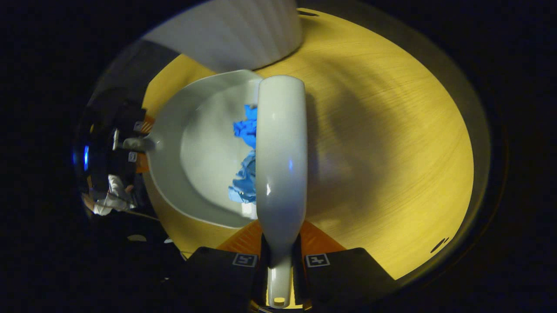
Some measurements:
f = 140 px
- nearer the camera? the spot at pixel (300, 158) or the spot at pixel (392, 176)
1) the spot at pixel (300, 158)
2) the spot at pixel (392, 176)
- 1)
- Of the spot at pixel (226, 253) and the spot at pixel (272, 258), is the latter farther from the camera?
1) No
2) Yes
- 2)
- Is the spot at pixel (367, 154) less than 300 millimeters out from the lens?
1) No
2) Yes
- 2)
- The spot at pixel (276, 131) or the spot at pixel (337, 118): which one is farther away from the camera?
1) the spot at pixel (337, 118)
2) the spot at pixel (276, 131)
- 1)
